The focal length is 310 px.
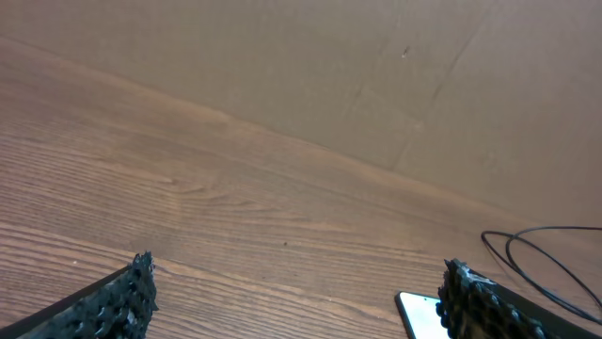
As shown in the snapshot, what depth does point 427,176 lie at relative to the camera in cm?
69.5

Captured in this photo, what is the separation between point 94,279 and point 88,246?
0.117ft

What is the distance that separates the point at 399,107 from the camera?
61.6cm

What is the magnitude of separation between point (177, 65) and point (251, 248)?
1.298 ft

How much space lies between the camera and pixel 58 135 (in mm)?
368

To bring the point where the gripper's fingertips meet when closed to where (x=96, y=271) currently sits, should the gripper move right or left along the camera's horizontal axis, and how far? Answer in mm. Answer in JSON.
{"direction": "left", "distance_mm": 167}

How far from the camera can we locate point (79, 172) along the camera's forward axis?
33.1 centimetres

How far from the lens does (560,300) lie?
474 mm

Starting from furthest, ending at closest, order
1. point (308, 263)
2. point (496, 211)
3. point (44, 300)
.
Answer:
point (496, 211) → point (308, 263) → point (44, 300)

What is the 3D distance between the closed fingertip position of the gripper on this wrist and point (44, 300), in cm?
22.9

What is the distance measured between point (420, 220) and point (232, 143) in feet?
1.150

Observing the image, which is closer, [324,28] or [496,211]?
[324,28]

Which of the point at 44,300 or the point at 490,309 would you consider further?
the point at 44,300

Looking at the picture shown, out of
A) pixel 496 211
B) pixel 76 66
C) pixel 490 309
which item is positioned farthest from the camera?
pixel 496 211

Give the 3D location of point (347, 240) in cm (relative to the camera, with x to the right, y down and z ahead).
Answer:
(6.1, 9.4, 40.9)

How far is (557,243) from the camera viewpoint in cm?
68.2

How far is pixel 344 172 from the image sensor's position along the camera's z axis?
0.579m

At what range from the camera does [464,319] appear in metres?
0.085

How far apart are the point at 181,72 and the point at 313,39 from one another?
252 mm

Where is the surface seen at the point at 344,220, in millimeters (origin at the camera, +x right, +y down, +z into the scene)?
(62, 74, 446)

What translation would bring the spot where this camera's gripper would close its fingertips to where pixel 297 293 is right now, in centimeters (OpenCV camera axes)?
(-0.3, 9.0, 21.1)

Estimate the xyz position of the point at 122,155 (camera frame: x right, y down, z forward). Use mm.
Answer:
(-224, -18, 379)

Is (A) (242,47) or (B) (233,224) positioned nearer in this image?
(B) (233,224)

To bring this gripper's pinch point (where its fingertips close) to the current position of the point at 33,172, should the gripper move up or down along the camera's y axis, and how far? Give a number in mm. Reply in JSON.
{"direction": "up", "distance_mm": 31}

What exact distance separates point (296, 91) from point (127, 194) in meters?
0.363

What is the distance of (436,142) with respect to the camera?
0.655 m

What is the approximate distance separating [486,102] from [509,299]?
65.9cm
